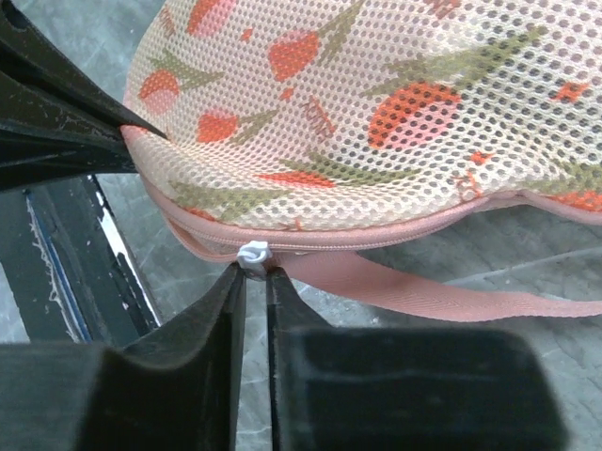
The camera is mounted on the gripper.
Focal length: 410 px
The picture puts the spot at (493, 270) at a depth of 7 inches.
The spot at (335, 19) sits 6 inches from the camera.
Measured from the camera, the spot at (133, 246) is 10 inches away.
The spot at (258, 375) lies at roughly 8 inches from the camera.
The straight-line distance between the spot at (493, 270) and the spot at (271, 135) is 4 inches.
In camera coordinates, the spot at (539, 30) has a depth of 5 inches.
